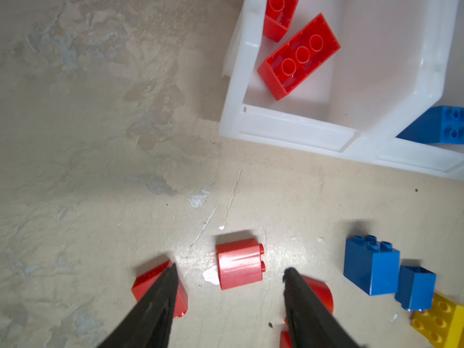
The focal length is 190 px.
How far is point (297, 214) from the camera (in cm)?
19.5
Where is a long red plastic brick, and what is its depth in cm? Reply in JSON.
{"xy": [275, 32], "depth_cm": 16.3}
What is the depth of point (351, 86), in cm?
16.8
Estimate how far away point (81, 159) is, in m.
0.154
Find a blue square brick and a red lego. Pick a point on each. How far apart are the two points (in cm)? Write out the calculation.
Blue square brick: pixel (371, 260), depth ≈ 17.9 cm
Red lego: pixel (302, 54), depth ≈ 16.4 cm
Offset in the image plane ≈ 18.2 cm
Depth offset = 17.9 - 16.4 = 1.5 cm
Straight-line distance = sqrt(offset in the image plane^2 + depth offset^2) = sqrt(18.2^2 + 1.5^2) = 18.3 cm
